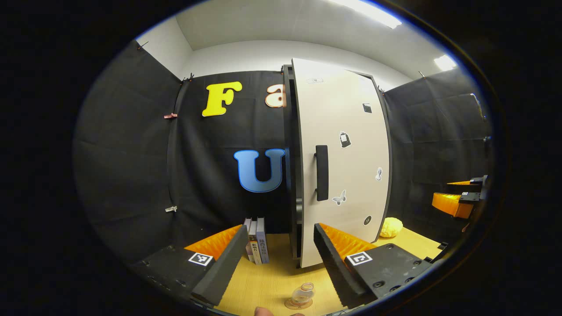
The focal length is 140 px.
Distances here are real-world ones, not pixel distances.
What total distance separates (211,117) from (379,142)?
94.8 cm

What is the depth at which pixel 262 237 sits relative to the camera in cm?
48.0

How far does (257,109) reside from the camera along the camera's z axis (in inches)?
34.45

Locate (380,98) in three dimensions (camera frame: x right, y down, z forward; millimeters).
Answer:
(399, -275, 398)

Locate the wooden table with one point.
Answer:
(272, 281)

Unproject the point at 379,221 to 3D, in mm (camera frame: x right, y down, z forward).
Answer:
(402, 284, 405)

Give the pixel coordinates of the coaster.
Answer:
[298, 303]

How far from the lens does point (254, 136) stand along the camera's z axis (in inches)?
33.88

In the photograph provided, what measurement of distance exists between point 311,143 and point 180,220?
1013 mm

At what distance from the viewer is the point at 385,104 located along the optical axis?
0.970 m

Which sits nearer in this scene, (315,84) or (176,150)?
(315,84)

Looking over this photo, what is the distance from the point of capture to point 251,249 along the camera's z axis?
49.2 cm

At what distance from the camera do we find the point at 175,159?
752 mm

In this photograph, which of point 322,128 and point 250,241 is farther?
point 250,241

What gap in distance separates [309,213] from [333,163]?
0.547ft

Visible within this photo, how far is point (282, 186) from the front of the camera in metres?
0.858

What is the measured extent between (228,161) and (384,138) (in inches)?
32.52

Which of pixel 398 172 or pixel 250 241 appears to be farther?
pixel 398 172

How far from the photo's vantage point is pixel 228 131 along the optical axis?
84.1cm
